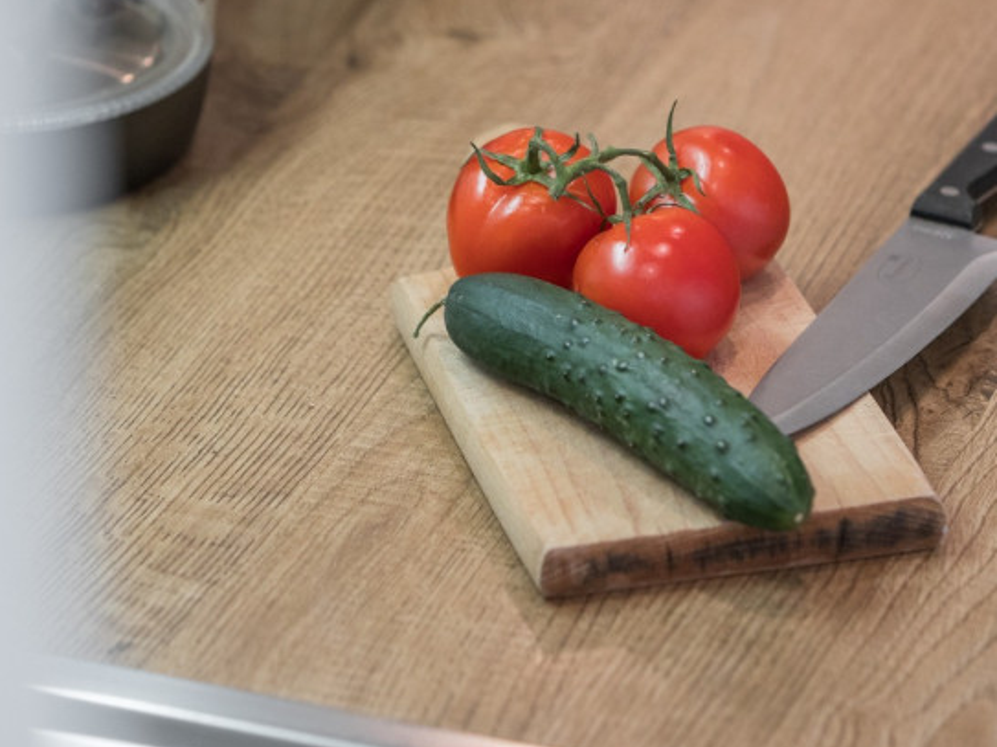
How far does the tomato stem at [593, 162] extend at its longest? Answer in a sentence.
I'd guess 3.4 inches.

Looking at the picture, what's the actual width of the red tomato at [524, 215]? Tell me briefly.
Maybe 2.7 inches.

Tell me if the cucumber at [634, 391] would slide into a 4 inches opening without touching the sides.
Yes.

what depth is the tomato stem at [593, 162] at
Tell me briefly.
40.3 inches.

